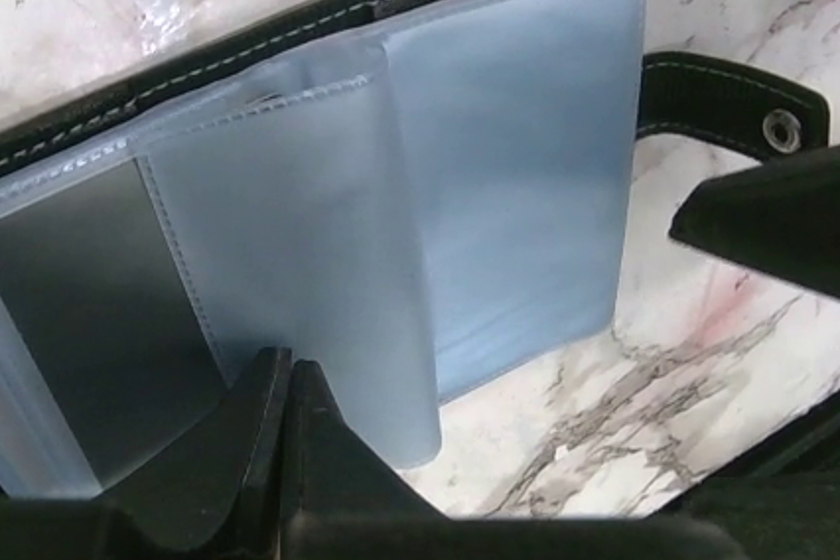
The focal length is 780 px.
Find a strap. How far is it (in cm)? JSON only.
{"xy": [742, 109], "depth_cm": 16.3}
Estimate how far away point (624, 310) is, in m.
0.226
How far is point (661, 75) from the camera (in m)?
0.173
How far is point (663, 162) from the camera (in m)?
0.201
